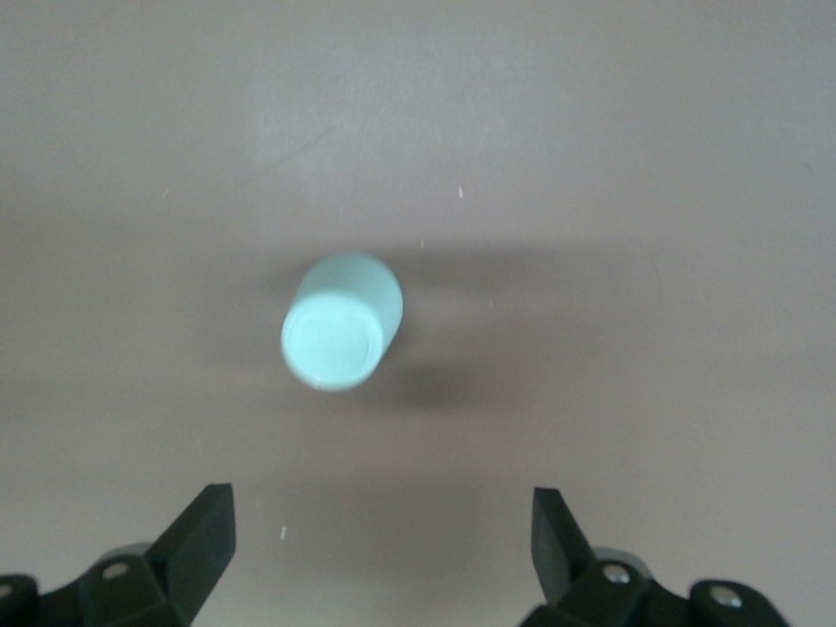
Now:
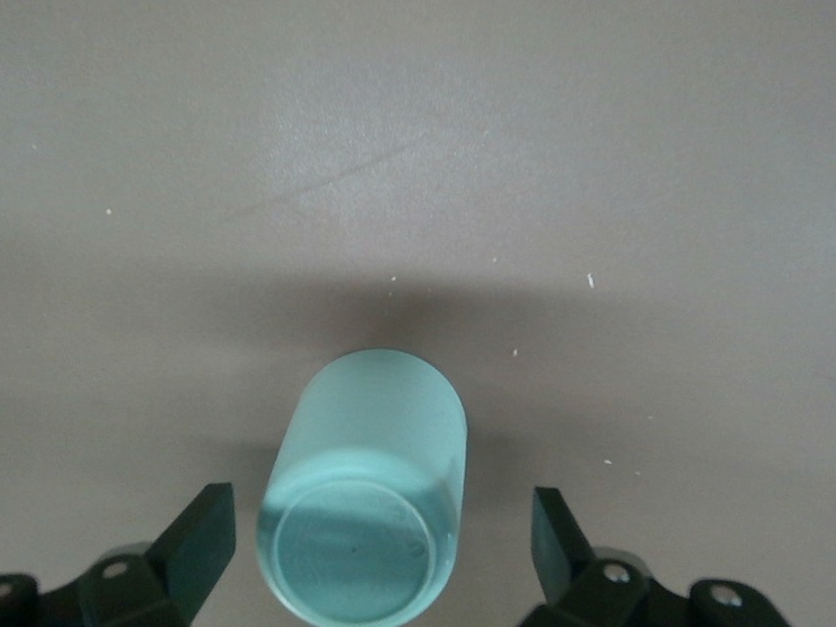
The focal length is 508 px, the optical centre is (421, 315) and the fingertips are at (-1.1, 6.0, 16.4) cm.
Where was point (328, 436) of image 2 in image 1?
[317, 284]
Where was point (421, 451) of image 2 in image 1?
[374, 298]
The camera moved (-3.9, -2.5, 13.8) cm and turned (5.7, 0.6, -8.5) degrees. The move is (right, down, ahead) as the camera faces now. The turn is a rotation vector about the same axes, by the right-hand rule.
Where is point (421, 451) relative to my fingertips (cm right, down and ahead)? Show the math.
Match in image 1: (374, 298)
Lens distortion: small
With the camera's turn undone = (374, 298) rotated by (-5.7, -0.6, 8.5) degrees = (368, 341)
Shift in y = 341 - 451 = -110 px
Pixels from centre = 341 - 315 = 26 px
Depth = (focal length * move down - pixels from centre * move ahead) / shift = (508 * (-2.5) - 26 * 13.8) / (-110) = (-1270 - 358.8) / (-110) = -1628.8 / (-110) = 14.8 cm
Right of the camera = (x - centre x) * depth / focal length = (421 - 421) * 14.8 / 508 = 0.0 cm
Down from the camera = (y - centre y) * depth / focal length = (451 - 315) * 14.8 / 508 = 4.0 cm
From the fingertips = (right, down, depth) - fingertips = (0.0, 4.0, 14.8) - (-1.1, 6.0, 16.4) = (1.1, -2.0, -1.6) cm
Would the fingertips close on that exact spot? no
